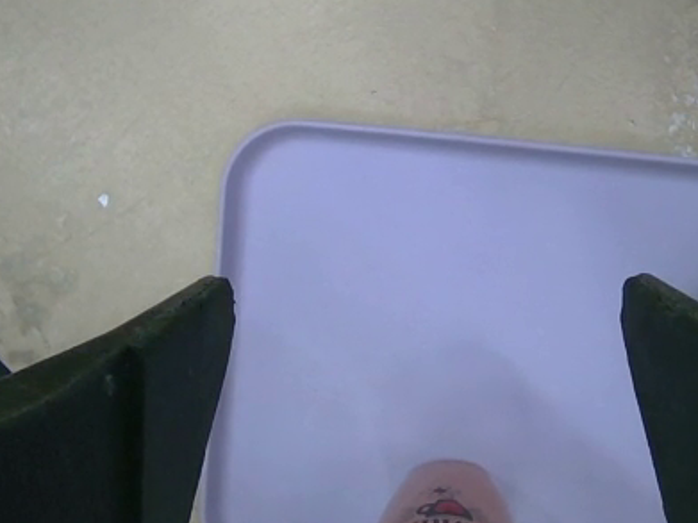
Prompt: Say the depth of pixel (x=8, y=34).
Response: 13.5 inches

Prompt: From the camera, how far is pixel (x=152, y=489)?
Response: 4.4 inches

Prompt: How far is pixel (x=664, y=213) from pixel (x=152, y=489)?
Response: 10.2 inches

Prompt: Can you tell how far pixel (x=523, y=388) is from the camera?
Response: 12.7 inches

